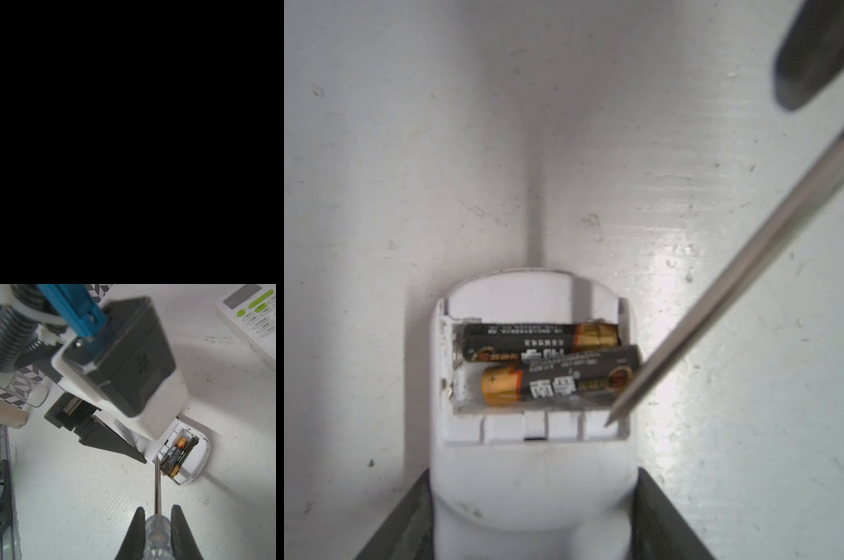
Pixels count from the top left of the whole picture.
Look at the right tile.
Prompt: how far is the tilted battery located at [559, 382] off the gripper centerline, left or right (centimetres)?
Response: 1 centimetre to the right

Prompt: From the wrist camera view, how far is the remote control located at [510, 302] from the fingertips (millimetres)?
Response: 52 millimetres

